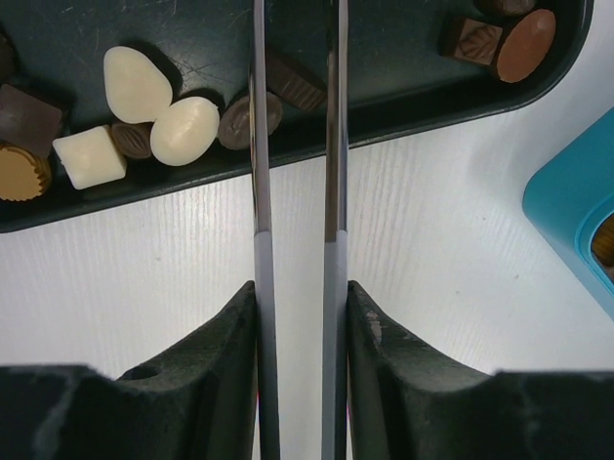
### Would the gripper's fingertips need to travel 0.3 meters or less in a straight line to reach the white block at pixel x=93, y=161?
yes

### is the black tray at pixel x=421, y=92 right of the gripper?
yes

